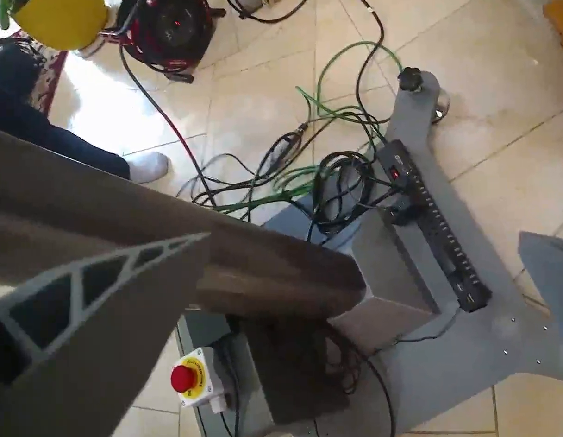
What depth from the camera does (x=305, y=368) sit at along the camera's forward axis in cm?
84.8

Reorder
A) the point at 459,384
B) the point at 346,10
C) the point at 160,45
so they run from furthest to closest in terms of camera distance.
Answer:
the point at 160,45, the point at 346,10, the point at 459,384

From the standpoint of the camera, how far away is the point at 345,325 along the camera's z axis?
33.83 inches

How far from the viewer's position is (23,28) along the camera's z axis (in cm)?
188.3

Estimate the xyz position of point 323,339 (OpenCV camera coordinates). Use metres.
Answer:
(0.075, 0.227, 0.878)

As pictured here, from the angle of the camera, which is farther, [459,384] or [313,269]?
[459,384]

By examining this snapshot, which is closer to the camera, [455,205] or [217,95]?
[455,205]

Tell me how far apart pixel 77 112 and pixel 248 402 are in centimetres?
168.1

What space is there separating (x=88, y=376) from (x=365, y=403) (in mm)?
904

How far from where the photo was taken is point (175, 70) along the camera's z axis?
1.609 meters

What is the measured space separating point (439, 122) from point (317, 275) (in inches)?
21.12

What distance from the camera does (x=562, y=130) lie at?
86.0cm

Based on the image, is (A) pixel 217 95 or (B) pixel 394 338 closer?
(B) pixel 394 338

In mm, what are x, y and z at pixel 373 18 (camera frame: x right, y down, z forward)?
(254, -573, 1225)

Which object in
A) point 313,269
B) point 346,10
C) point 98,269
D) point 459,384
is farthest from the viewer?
point 346,10

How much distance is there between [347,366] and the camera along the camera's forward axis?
878 millimetres

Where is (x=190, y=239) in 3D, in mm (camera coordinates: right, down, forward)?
(-21, 5, 108)

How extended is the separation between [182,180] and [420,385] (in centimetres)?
97.0

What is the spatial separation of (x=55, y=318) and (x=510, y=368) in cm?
84.6

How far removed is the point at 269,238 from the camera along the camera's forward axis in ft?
2.145

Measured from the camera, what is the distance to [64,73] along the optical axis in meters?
2.190

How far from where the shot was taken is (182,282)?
0.339 feet

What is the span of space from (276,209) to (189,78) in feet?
2.392
